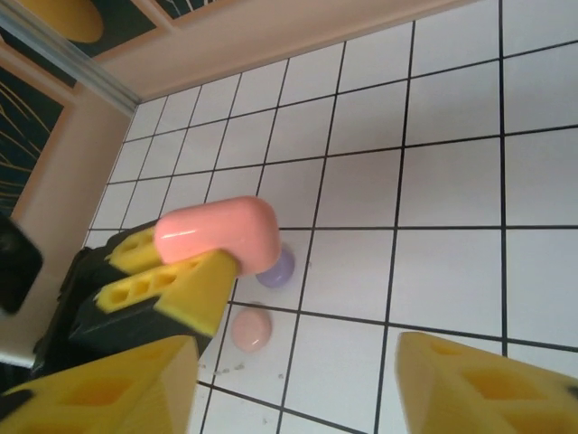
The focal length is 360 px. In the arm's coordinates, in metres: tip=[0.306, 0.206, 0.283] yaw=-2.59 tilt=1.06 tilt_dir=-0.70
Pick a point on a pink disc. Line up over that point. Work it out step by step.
Pink disc: at (251, 323)
Where the gripper would land: (456, 395)
Offset right in the image ≈ -0.201 m
Offset up in the image ≈ 0.084 m
Image right, in the arm's axes = (cos(yaw), sin(yaw)) = (cos(-2.59), sin(-2.59)) = (-0.852, -0.524)
Image up, in the arm's axes = (-sin(yaw), cos(yaw)) = (0.524, -0.852)
Move = offset right × image right + offset up × image up = -0.201 × (-0.852, -0.524) + 0.084 × (0.524, -0.852) = (0.215, 0.034) m
New position = tip + move = (0.306, 0.206) + (0.215, 0.034) = (0.521, 0.240) m
Length of the move = √(0.215² + 0.034²) = 0.218 m
Lined up already (within 0.02 m)? 0.218 ≥ 0.02, so no
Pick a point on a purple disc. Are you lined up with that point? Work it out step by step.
Purple disc: at (280, 273)
Where the gripper would land: (456, 395)
Offset right in the image ≈ -0.158 m
Offset up in the image ≈ 0.134 m
Image right, in the arm's axes = (cos(yaw), sin(yaw)) = (cos(-2.59), sin(-2.59)) = (-0.852, -0.524)
Image up, in the arm's axes = (-sin(yaw), cos(yaw)) = (0.524, -0.852)
Move = offset right × image right + offset up × image up = -0.158 × (-0.852, -0.524) + 0.134 × (0.524, -0.852) = (0.205, -0.031) m
New position = tip + move = (0.306, 0.206) + (0.205, -0.031) = (0.511, 0.175) m
Length of the move = √(0.205² + (-0.031)²) = 0.207 m
Lined up (within 0.02 m)? 0.207 ≥ 0.02, so no
